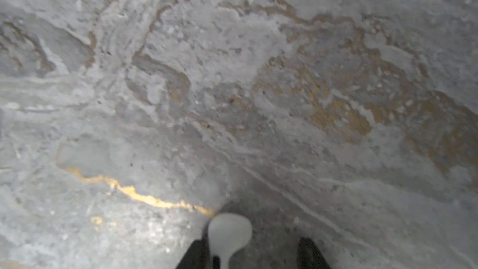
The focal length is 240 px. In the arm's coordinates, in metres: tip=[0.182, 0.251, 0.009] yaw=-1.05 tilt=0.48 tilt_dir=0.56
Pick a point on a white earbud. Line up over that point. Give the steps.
White earbud: at (230, 228)
Where the gripper would land: (249, 248)
Offset right in the picture ~ -0.008 m
Offset up in the picture ~ 0.009 m
Picture right, in the arm's axes = (cos(yaw), sin(yaw)) = (cos(-1.05), sin(-1.05)) = (0.498, -0.867)
Picture up, in the arm's axes = (-sin(yaw), cos(yaw)) = (0.867, 0.498)
Move = offset right * picture right + offset up * picture up = -0.008 * (0.498, -0.867) + 0.009 * (0.867, 0.498) = (0.004, 0.011) m
New position = tip + move = (0.182, 0.251) + (0.004, 0.011) = (0.186, 0.262) m
Distance to move = sqrt(0.004**2 + 0.011**2) = 0.012 m
Already lined up (within 0.02 m)? 0.012 < 0.02, so yes
